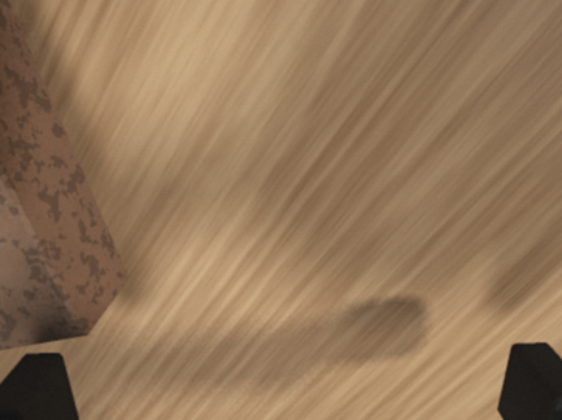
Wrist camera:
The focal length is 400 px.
<question>What's the distance from my viewpoint to the point at column 140, row 35? I need it in cm.</question>
<answer>Around 9.3cm.</answer>
<question>Compute the depth of the point at column 415, row 170 in camera coordinates. I need it in cm.</question>
<answer>Around 10.3cm.</answer>
<question>Less than 20cm from the camera: is that where the point at column 404, row 331 is? True or false?</question>
<answer>True.</answer>
<question>How far would I have to move to get from the point at column 404, row 331 to the point at column 535, row 148 in a straight line? I need it in cm.</question>
<answer>Around 6.3cm.</answer>
<question>Tell me if the point at column 196, row 95 is beyond 4.7cm from the camera. True or false?</question>
<answer>True.</answer>
